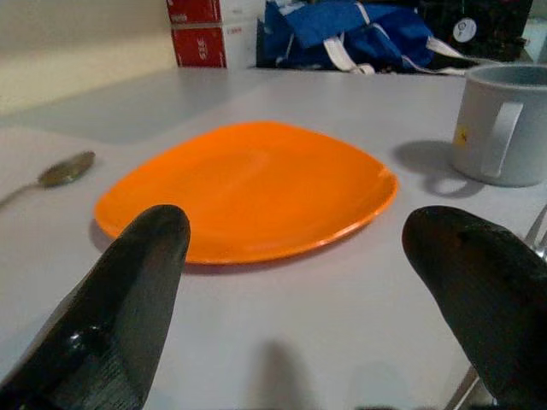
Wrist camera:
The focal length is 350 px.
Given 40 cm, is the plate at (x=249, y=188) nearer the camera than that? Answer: Yes
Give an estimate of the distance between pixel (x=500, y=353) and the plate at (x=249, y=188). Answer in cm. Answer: 23.1
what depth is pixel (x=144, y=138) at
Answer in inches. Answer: 16.2
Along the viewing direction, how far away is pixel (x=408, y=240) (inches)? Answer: 3.9
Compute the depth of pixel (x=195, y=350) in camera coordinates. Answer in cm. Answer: 16.0
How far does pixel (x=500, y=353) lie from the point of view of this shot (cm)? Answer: 6.8
